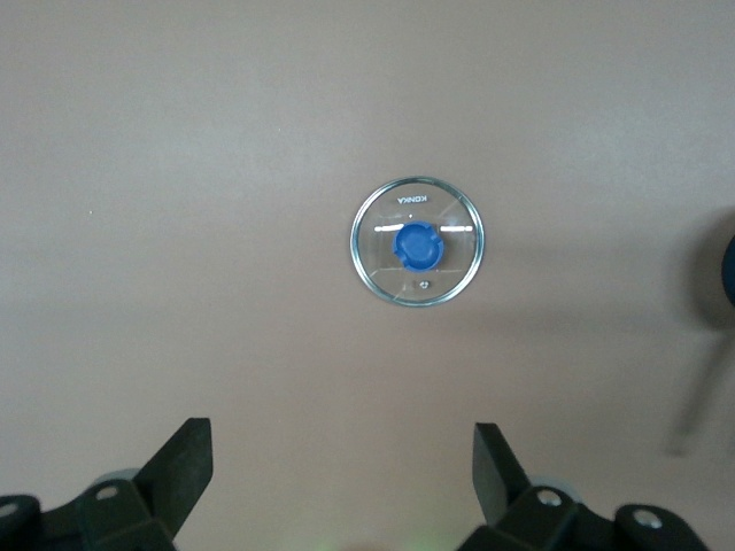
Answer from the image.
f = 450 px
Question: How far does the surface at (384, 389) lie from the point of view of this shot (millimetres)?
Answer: 627 millimetres or so.

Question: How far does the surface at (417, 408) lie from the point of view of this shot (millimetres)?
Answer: 629 millimetres or so.

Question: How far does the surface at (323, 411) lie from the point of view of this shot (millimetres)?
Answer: 638 millimetres or so.

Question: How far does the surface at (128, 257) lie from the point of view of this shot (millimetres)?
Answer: 614 millimetres or so.

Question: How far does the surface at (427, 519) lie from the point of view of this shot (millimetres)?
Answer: 658 millimetres or so.

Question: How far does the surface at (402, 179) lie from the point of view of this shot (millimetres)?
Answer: 573 millimetres or so.

